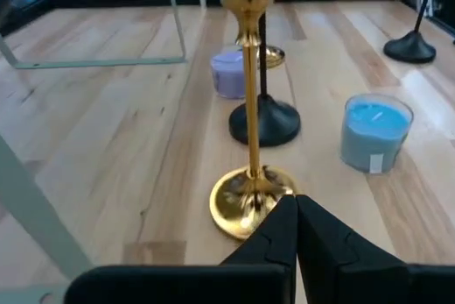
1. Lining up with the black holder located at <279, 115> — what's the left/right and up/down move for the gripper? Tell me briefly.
0.2 cm left and 0.4 cm up.
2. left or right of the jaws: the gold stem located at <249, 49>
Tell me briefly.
left
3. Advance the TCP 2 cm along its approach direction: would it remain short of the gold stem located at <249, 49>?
yes
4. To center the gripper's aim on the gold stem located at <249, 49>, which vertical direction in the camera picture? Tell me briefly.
It has to go up to point at the gold stem located at <249, 49>.
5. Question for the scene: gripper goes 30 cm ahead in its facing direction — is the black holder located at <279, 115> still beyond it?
no
